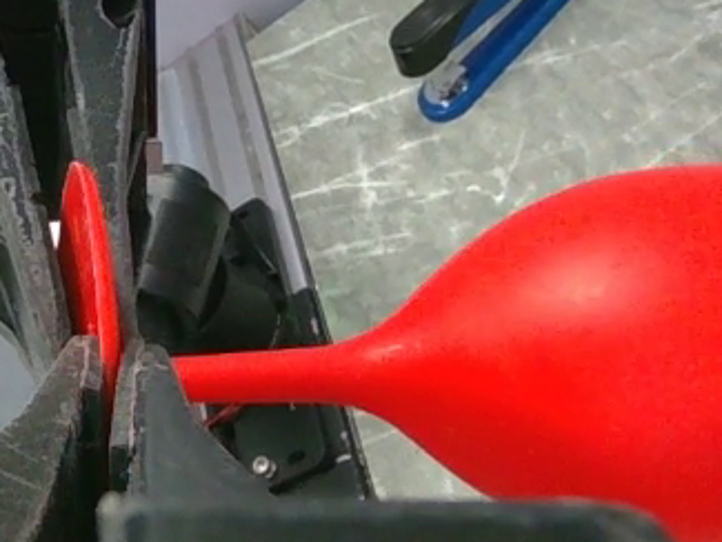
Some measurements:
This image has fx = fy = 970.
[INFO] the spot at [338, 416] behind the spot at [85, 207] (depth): 359 mm
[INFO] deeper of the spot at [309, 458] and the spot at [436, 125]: the spot at [436, 125]
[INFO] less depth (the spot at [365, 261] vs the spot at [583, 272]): the spot at [583, 272]
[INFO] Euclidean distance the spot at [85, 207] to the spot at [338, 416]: 372 mm
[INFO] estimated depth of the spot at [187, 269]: 472 mm
